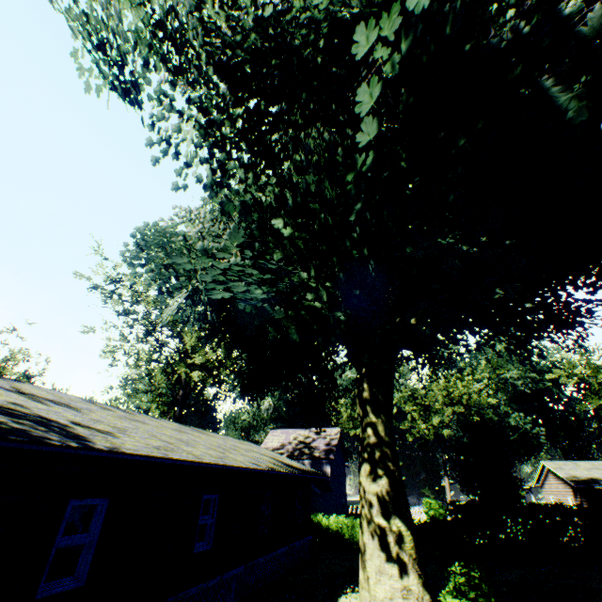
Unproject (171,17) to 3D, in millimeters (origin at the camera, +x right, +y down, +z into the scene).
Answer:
(-2795, -6128, 6504)

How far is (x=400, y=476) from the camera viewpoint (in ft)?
35.2

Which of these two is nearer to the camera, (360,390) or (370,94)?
(370,94)

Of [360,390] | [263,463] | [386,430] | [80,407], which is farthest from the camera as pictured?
[263,463]

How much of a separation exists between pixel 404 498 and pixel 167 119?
1568 centimetres

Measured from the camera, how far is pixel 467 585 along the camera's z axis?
7.84m

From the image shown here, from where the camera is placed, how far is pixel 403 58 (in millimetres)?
5582

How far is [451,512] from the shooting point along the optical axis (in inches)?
873

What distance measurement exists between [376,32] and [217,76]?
5.81 meters

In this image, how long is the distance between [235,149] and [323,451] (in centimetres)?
4007

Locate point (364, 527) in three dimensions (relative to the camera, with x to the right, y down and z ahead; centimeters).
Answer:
(216, 769, 1023)

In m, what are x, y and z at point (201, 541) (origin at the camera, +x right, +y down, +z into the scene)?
(-4.13, 10.01, 12.54)

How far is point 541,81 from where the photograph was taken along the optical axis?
440cm

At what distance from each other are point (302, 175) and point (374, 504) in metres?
11.3

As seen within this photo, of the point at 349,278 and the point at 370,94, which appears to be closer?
the point at 370,94

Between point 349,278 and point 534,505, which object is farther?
point 534,505

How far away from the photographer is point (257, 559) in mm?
13336

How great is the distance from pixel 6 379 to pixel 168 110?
32.5 ft

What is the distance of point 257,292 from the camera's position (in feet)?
26.5

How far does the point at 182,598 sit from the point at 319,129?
624 inches

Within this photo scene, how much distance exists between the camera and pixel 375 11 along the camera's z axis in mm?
6051

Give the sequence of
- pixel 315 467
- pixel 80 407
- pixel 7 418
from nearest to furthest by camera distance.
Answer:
pixel 7 418
pixel 80 407
pixel 315 467

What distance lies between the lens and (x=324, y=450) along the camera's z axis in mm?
40656
